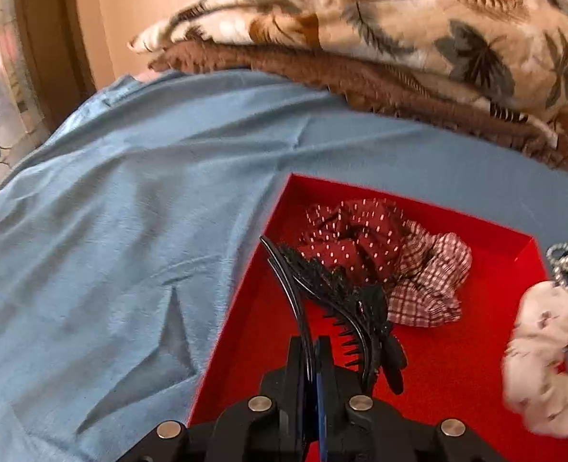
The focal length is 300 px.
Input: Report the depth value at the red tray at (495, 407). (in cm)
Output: 13 cm.
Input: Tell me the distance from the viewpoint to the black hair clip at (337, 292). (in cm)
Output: 12 cm.
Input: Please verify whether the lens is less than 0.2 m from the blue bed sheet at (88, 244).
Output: No.
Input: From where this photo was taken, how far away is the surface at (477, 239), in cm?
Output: 22 cm.
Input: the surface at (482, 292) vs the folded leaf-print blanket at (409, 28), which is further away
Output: The folded leaf-print blanket at (409, 28).
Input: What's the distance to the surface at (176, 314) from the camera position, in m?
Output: 0.19 m.
